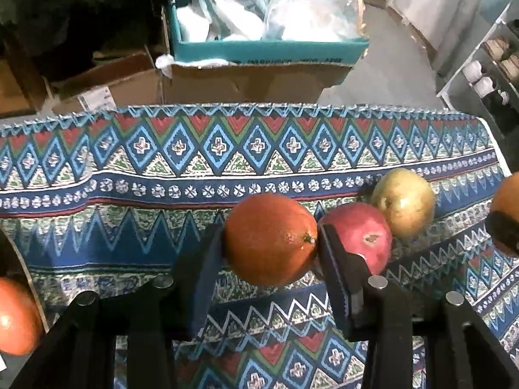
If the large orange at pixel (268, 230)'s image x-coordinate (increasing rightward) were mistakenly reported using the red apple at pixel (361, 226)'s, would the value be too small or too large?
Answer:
too large
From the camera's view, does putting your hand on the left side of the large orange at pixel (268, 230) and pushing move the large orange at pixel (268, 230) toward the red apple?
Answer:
yes
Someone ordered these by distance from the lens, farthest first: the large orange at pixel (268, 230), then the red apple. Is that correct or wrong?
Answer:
wrong
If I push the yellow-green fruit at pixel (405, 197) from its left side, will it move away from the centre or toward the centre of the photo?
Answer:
away from the centre
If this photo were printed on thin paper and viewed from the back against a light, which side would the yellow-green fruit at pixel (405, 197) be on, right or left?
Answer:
left
